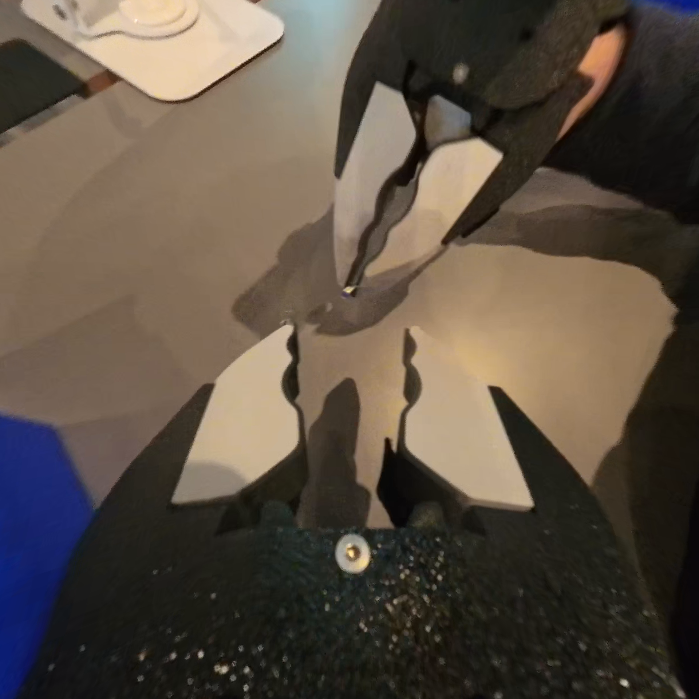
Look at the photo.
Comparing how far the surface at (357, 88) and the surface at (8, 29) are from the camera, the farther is the surface at (8, 29).
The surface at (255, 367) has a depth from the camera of 9.9 centimetres.
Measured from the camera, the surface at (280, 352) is 10.8 centimetres away.
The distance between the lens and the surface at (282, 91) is 28.4 centimetres.
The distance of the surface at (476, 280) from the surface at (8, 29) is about 50.2 centimetres.
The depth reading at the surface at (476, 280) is 23.2 centimetres.
